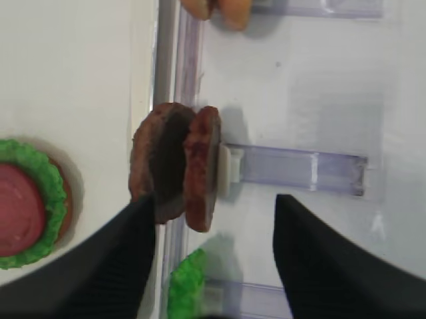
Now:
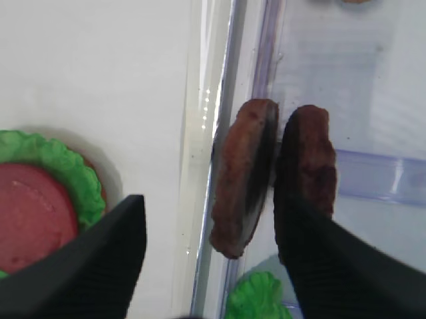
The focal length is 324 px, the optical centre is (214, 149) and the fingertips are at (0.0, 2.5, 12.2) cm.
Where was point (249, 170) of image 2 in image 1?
[150, 150]
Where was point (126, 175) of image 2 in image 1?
[85, 173]
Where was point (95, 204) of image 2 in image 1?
[58, 194]
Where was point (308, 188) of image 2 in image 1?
[188, 159]
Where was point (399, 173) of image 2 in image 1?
[314, 164]
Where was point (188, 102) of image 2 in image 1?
[132, 112]
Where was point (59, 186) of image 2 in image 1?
[30, 180]
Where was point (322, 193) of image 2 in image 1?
[196, 161]
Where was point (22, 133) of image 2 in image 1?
[1, 139]
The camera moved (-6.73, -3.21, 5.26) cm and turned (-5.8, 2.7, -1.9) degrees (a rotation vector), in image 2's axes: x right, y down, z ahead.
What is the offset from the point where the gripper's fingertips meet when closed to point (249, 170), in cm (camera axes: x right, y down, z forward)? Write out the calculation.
In image 1: (150, 150)
Lens distortion: small
Corrected for the turn = (150, 150) rotated by (5.8, -2.7, 1.9) degrees = (134, 115)
Shift in x = 134 - 249 = -115 px
Pixels from centre = 134 - 214 = -80 px
Depth = (focal length * move right - pixels from centre * move ahead) / shift = (324 * (-6.73) - (-80) * 5.26) / (-115) = (-2180.52 - (-420.8)) / (-115) = -1759.72 / (-115) = 15.3 cm
Right of the camera = (x - centre x) * depth / focal length = (249 - 214) * 15.3 / 324 = 1.7 cm
Down from the camera = (y - centre y) * depth / focal length = (170 - 149) * 15.3 / 324 = 1.0 cm
From the fingertips = (right, down, depth) - fingertips = (1.7, 1.0, 15.3) - (0.0, 2.5, 12.2) = (1.7, -1.5, 3.1) cm
Would the fingertips close on that exact spot? no
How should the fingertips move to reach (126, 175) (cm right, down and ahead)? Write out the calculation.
In image 1: (85, 173)
Lens distortion: small
Corrected for the turn = (85, 173) rotated by (5.8, -2.7, 1.9) degrees = (67, 136)
Shift in x = 67 - 126 = -59 px
Pixels from centre = 67 - 214 = -147 px
Depth = (focal length * move right - pixels from centre * move ahead) / shift = (324 * (-6.73) - (-147) * 5.26) / (-59) = (-2180.52 - (-773.22)) / (-59) = -1407.3 / (-59) = 23.9 cm
Right of the camera = (x - centre x) * depth / focal length = (126 - 214) * 23.9 / 324 = -6.5 cm
Down from the camera = (y - centre y) * depth / focal length = (175 - 149) * 23.9 / 324 = 1.9 cm
From the fingertips = (right, down, depth) - fingertips = (-6.5, 1.9, 23.9) - (0.0, 2.5, 12.2) = (-6.5, -0.6, 11.7) cm
Would the fingertips close on that exact spot? no
